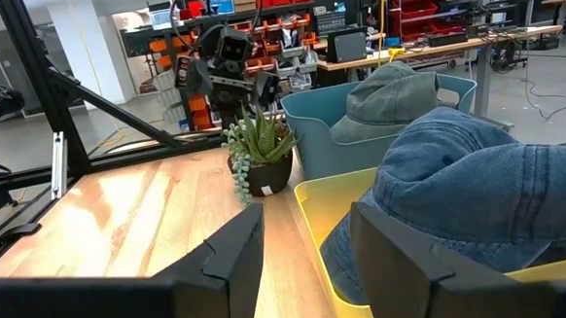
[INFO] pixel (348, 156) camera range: 0.461 m
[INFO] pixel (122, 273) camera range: 0.334 m
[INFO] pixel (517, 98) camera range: 3.017 m
